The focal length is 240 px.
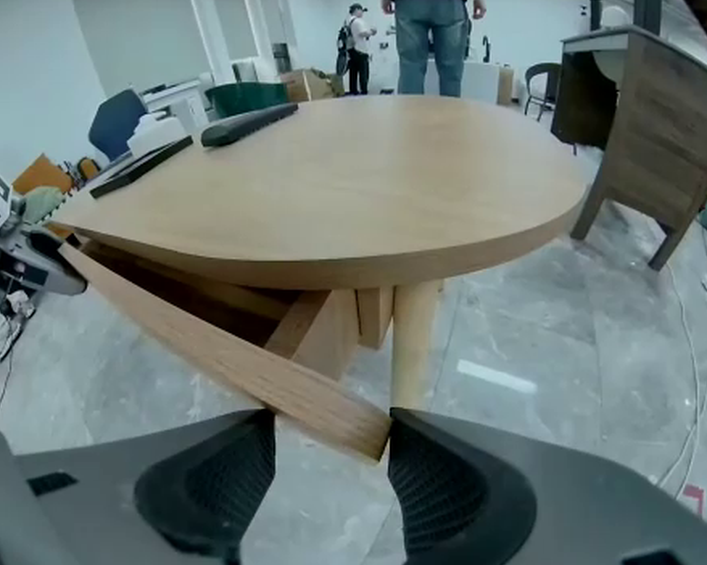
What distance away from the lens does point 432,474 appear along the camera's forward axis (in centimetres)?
6.3

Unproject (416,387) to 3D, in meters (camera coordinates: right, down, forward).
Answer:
(0.071, 0.115, 0.252)

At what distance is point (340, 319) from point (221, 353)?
6.0 cm

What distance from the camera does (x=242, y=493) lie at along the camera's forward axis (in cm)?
6.2

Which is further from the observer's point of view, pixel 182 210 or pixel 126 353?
pixel 126 353

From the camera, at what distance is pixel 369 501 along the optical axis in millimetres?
328

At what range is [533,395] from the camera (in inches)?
16.64

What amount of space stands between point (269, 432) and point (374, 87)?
5545mm

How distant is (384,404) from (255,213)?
0.453 metres

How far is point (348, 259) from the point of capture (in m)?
0.078

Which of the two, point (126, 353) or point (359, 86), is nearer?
point (126, 353)

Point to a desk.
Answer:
(646, 100)

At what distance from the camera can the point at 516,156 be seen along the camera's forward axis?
0.135 m

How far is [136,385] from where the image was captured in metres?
0.479

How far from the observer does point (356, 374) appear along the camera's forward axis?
0.499 m

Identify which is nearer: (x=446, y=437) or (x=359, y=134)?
(x=446, y=437)

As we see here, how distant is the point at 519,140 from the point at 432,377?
44.8cm

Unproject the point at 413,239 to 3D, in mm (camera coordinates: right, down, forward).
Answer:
(20, -15, 81)
